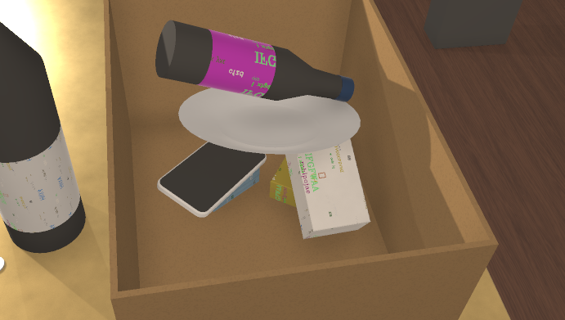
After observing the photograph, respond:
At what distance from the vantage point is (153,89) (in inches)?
32.65

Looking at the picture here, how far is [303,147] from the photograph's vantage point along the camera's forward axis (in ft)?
2.186

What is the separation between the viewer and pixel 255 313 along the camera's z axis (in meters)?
0.510

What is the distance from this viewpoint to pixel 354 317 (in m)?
0.549

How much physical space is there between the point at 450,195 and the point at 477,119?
5.102 feet

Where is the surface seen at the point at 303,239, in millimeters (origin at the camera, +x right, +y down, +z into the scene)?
(25, 95, 761)

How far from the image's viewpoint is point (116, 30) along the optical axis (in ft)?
2.467

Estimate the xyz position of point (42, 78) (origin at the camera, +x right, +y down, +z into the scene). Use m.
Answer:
(-0.223, -0.075, 0.589)

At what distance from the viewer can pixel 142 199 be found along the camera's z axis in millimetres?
787

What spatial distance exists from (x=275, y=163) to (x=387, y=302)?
1.104 feet

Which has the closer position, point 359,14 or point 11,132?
point 11,132

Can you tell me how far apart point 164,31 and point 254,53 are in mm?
97

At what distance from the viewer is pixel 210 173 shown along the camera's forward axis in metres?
0.733

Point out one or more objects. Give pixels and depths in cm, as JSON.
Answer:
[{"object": "bottle", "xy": [241, 65], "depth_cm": 66.8}, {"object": "box", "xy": [328, 191], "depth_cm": 72.1}]

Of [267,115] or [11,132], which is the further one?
[267,115]

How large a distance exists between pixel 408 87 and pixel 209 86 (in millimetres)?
208

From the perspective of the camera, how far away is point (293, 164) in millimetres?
747
